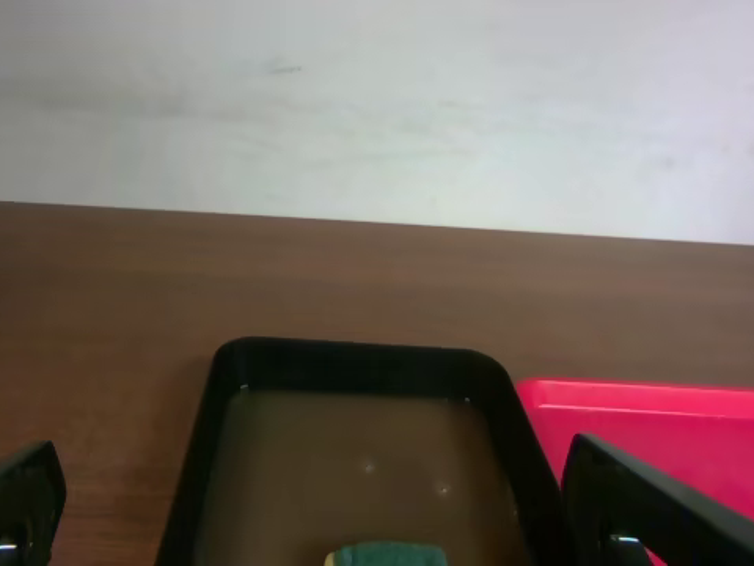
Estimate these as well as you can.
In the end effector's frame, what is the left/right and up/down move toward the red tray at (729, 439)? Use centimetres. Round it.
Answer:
28 centimetres right, then 17 centimetres down.
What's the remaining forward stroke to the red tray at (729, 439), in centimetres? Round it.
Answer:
19 centimetres.
